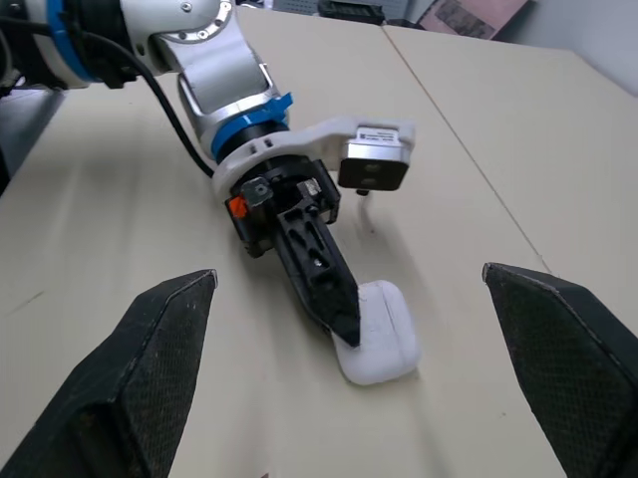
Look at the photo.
- the spot at pixel (90, 34) vs the spot at pixel (393, 235), which is further away
- the spot at pixel (393, 235)
- Need depth of the spot at pixel (404, 378) from the camera. Round it.
- about 22 centimeters
- what depth is the earbud case near (378, 344) at
Round it.
- about 21 centimeters
- Is the spot at pixel (421, 456) further away from the camera than the spot at pixel (62, 138)? Return a boolean.
- false
